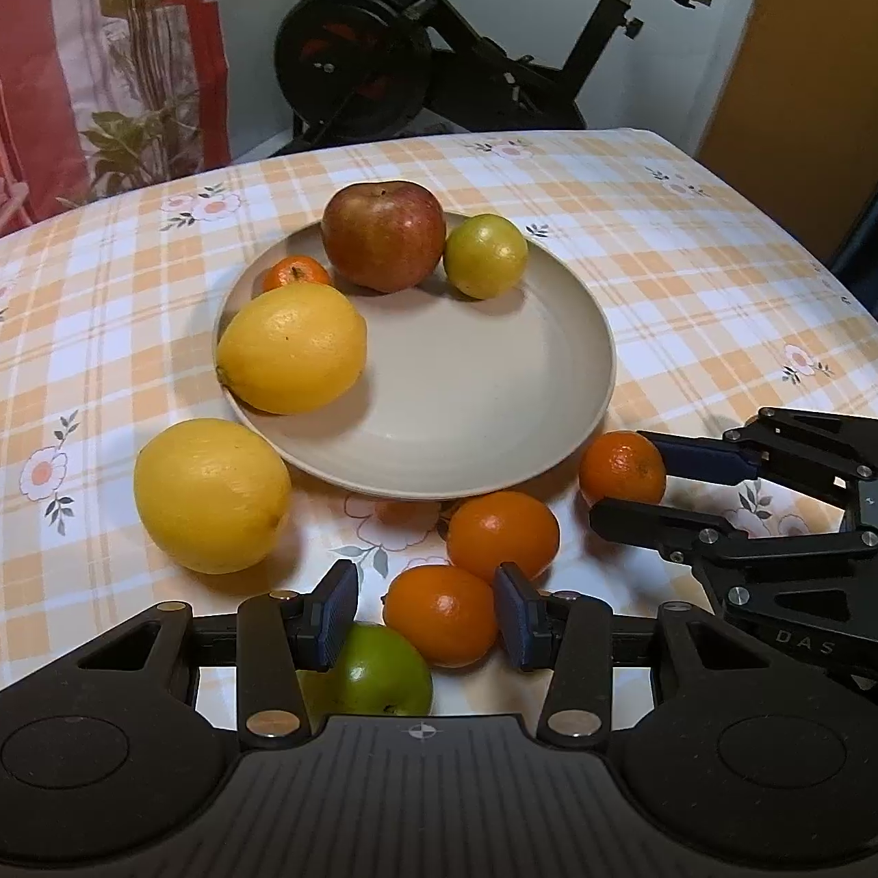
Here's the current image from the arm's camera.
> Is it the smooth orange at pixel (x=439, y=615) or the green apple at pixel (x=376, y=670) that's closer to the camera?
The closer one is the green apple.
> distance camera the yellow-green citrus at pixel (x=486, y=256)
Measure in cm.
It's 25.4 cm away.
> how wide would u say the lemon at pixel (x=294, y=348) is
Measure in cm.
About 6.2 cm across.
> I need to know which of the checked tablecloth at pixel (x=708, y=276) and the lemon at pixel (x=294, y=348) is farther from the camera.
The checked tablecloth is farther.
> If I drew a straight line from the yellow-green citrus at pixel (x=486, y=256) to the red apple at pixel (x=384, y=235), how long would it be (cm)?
Around 5.5 cm.
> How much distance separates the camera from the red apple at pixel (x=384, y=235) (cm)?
Estimated at 23.6 cm.
